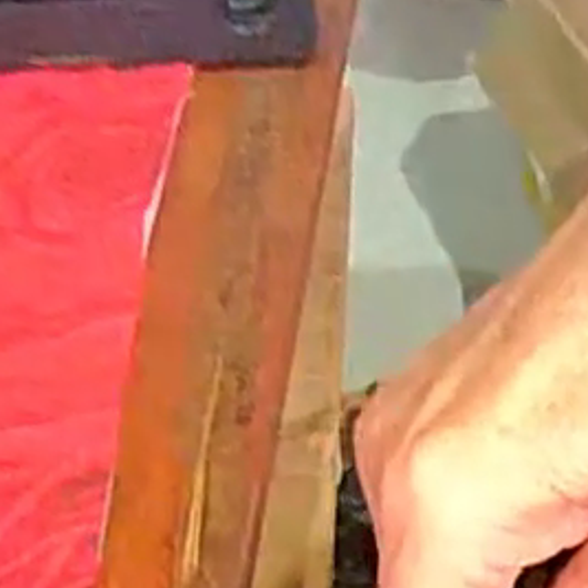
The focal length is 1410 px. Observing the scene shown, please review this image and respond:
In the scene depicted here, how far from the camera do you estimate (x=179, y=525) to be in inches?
15.12

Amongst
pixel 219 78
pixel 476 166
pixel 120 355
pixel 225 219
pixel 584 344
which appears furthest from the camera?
pixel 476 166

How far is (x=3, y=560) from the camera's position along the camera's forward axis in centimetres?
37.8

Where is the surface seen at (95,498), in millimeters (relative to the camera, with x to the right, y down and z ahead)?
(-54, 56, 388)

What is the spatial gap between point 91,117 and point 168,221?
75 millimetres

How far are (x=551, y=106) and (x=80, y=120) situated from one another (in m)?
0.751

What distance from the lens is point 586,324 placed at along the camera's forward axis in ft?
0.763

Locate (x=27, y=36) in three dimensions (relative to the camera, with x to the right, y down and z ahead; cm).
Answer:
(-10.4, -10.0, 56.6)

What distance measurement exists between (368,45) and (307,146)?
3.244ft

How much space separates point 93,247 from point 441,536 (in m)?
0.273

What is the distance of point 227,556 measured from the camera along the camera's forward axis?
0.375 meters

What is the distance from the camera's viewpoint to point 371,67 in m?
1.494

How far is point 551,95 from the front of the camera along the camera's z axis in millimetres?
1212

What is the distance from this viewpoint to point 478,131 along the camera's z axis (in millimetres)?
1411

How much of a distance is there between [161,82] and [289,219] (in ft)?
0.302

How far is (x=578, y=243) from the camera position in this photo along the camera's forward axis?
0.810 feet

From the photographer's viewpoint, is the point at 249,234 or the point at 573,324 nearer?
the point at 573,324

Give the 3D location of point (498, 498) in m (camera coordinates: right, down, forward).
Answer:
(0.034, 0.034, 0.229)

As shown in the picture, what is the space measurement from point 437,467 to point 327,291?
0.251m

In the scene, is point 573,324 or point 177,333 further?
point 177,333

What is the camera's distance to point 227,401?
423 mm

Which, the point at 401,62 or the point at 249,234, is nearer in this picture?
the point at 249,234

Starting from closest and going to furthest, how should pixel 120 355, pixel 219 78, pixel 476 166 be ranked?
pixel 120 355
pixel 219 78
pixel 476 166
